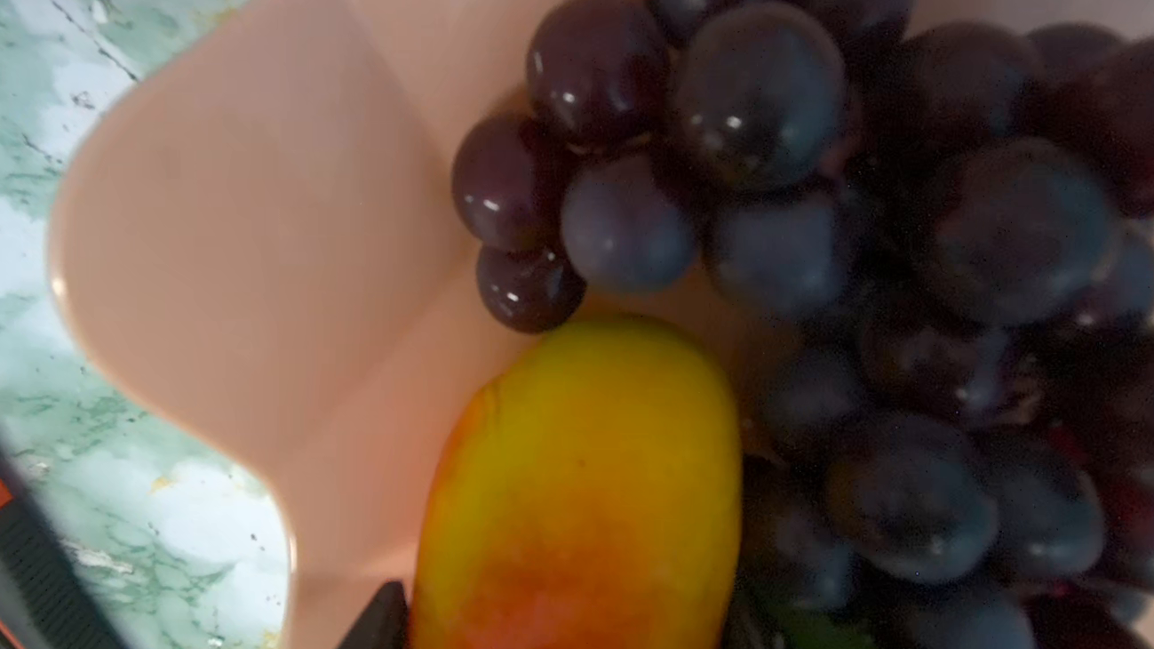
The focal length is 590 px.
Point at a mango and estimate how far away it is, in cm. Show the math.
Pixel: (580, 516)
Edge pixels: (418, 552), (730, 594)
Span in the image = sqrt((730 - 418)^2 + (594 - 552)^2) = 315 px
Actual span: about 4.3 cm
Depth = focal length * actual span / span in the image = 590 * 4.3 / 315 = 8.1 cm
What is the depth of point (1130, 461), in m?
0.069
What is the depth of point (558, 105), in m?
0.074
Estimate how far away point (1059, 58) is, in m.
0.073
